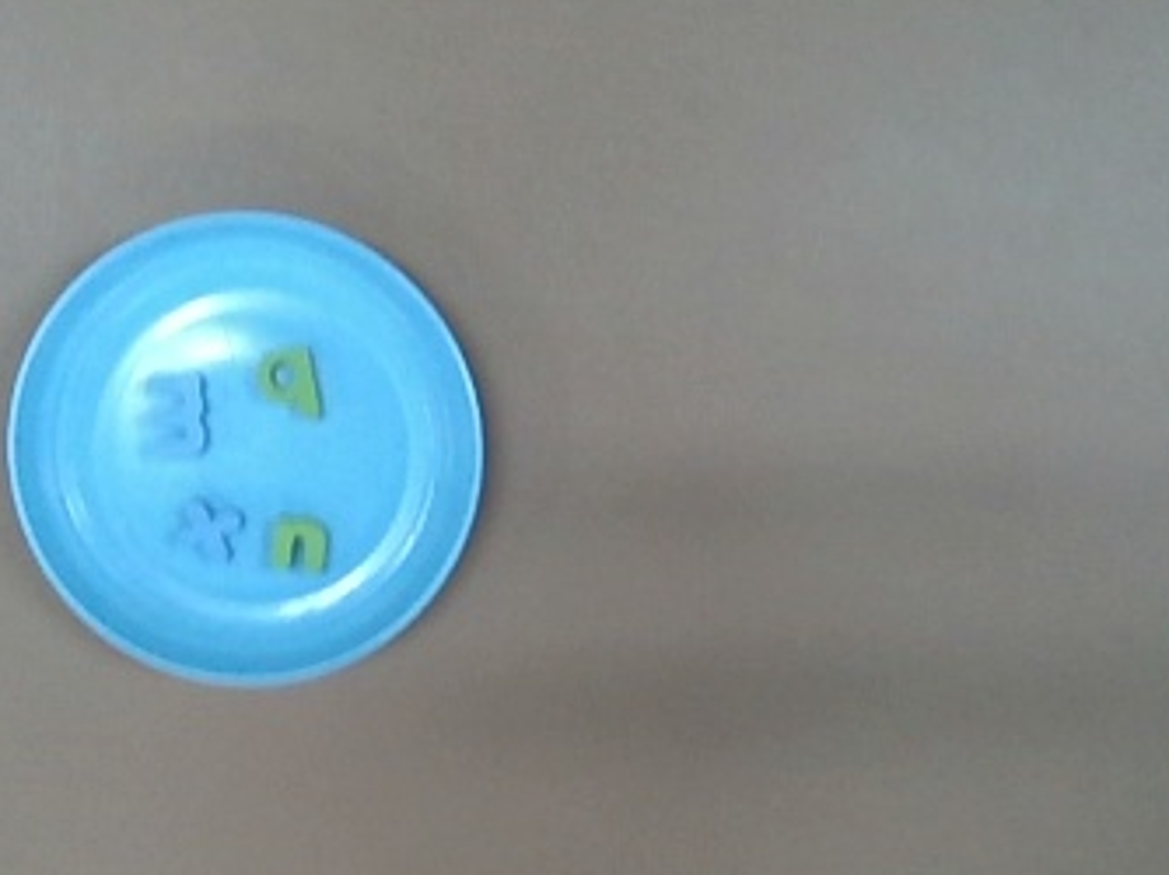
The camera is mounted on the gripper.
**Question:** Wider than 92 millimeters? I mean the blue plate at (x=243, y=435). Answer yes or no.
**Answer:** yes

